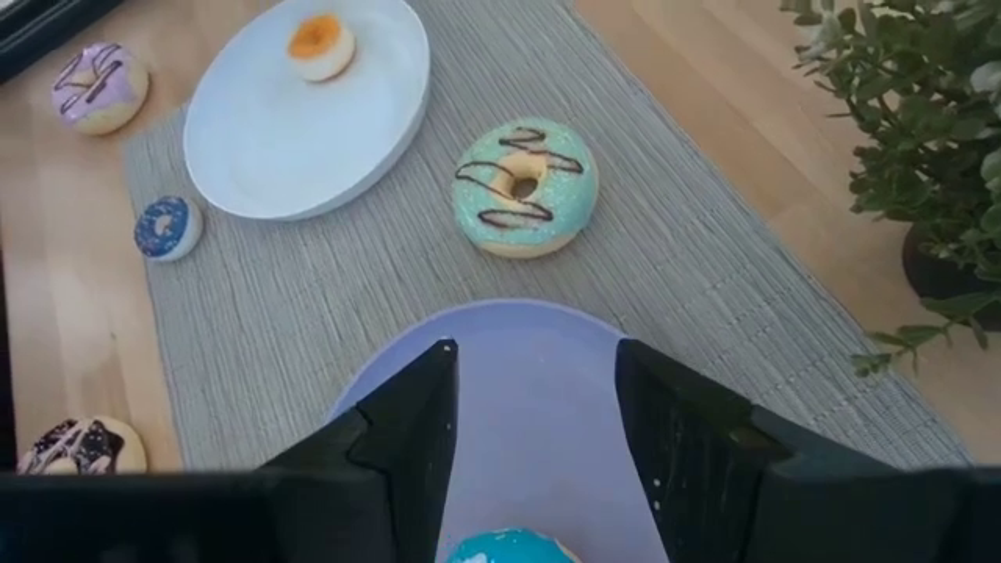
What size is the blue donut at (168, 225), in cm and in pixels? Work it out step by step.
Physical size: about 4.7 cm
Opposite edges: (168, 197), (168, 260)
Apparent size = 260 - 197 = 63 px
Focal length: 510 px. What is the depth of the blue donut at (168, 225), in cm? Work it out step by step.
Distance = focal length * physical size / apparent size = 510 * 4.7 / 63 = 38.0 cm
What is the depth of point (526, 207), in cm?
27.6
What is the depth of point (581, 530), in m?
0.239
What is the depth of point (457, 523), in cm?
25.4
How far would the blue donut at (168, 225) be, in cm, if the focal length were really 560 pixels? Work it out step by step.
Distance = focal length * physical size / apparent size = 560 * 4.7 / 63 = 41.8 cm
